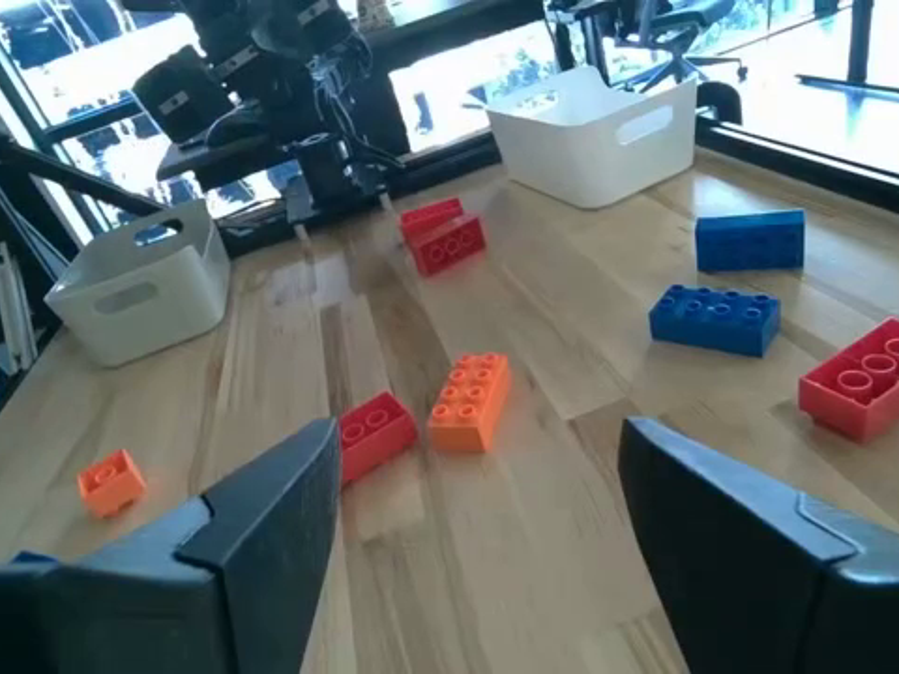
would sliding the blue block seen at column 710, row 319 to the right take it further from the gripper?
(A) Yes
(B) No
A

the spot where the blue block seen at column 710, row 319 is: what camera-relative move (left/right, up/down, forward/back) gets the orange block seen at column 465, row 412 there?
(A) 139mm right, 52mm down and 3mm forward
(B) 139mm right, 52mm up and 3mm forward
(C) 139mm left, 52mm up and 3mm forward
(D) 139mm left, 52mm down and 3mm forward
B

